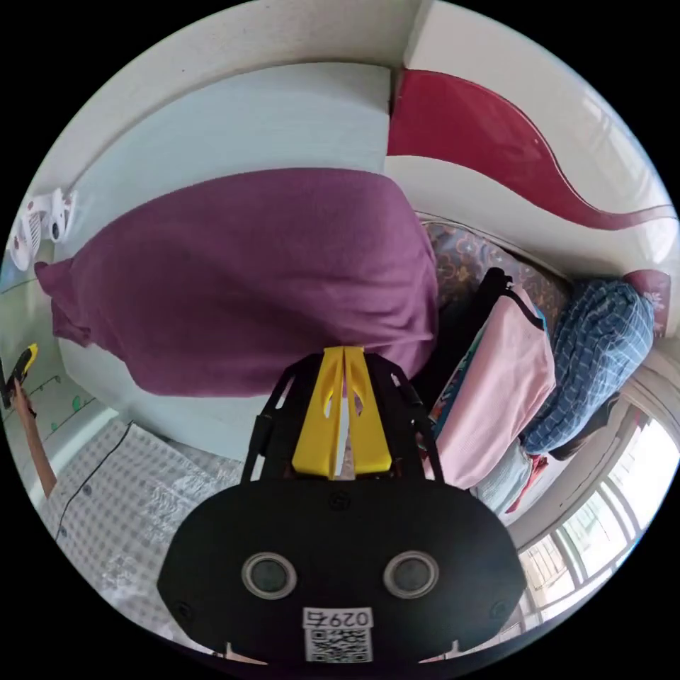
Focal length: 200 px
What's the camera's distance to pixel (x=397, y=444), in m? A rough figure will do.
approximately 0.06 m

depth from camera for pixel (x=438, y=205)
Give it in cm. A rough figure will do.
approximately 36 cm

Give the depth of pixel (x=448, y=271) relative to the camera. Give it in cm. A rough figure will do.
approximately 44 cm

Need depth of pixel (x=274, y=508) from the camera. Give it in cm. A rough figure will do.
approximately 4 cm

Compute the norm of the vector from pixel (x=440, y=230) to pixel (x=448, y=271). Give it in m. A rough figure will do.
approximately 0.11 m

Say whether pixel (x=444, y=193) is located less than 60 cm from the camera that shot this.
yes

